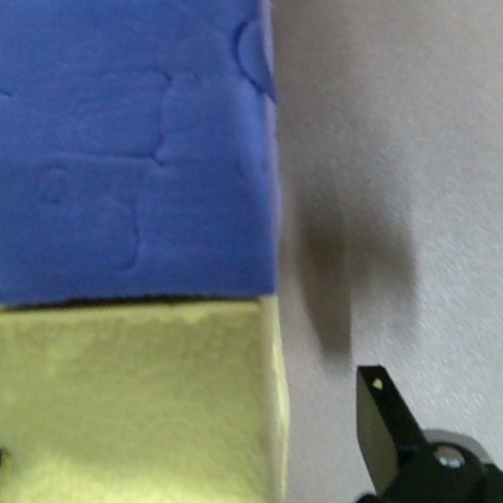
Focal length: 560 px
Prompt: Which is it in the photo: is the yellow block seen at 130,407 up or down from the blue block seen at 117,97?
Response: Down

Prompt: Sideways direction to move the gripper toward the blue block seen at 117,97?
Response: Left

